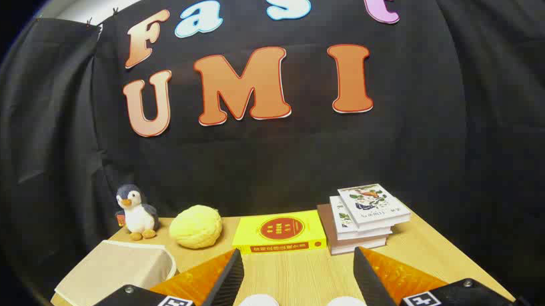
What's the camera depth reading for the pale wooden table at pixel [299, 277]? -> About 451mm.
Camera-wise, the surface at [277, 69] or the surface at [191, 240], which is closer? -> The surface at [191, 240].
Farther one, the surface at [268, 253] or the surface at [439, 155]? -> The surface at [439, 155].
